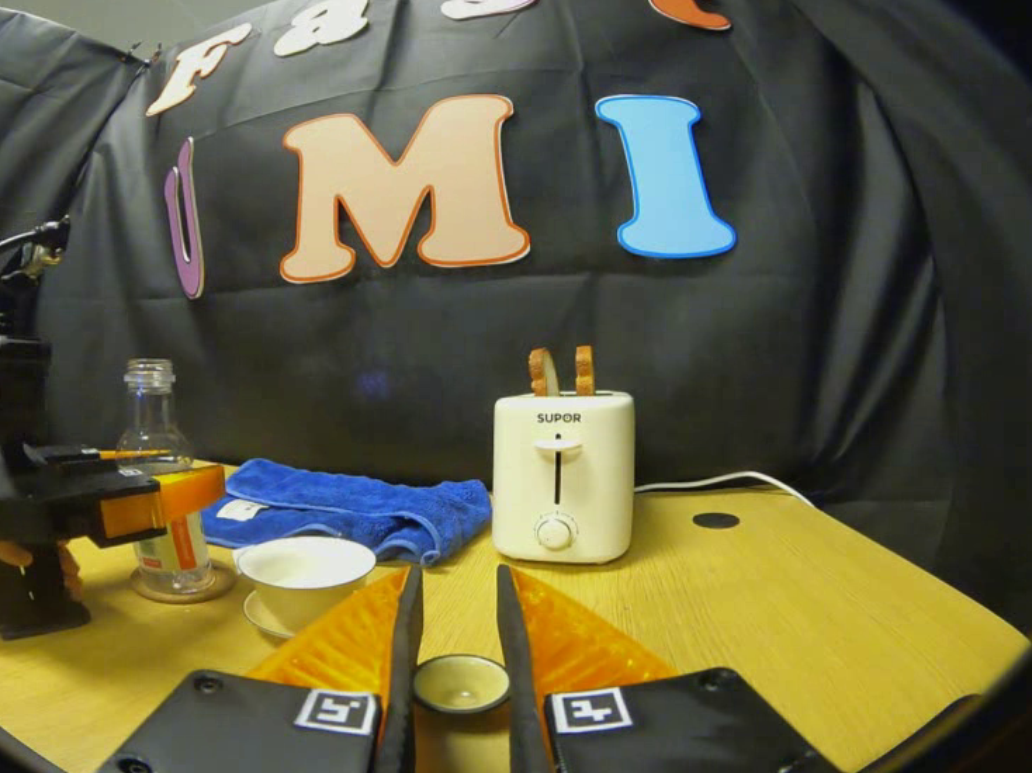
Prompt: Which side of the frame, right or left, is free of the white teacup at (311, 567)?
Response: right

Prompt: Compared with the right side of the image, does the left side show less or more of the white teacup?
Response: more

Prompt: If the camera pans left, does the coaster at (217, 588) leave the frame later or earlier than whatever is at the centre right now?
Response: later

